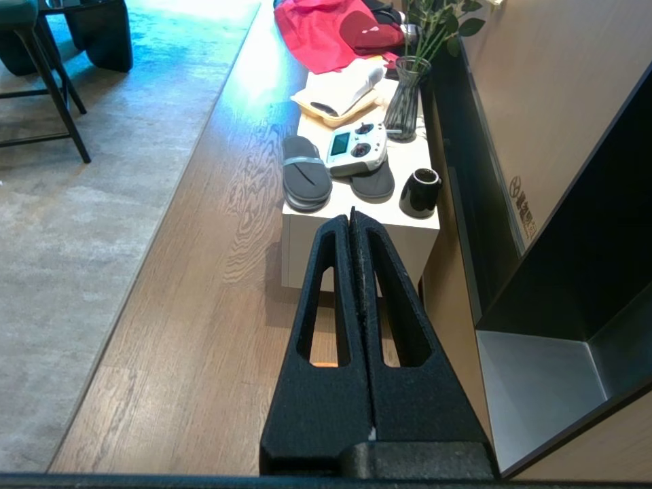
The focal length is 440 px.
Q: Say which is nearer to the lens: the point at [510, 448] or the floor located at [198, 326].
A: The point at [510, 448].
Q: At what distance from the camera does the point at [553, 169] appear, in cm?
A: Around 71.3 centimeters.
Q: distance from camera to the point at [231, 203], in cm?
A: Around 162.2 centimeters.
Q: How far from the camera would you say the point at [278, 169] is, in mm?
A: Around 1795 millimeters.
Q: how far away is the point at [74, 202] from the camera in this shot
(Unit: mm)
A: Around 1557 millimeters.
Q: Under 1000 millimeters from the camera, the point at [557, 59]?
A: Yes.
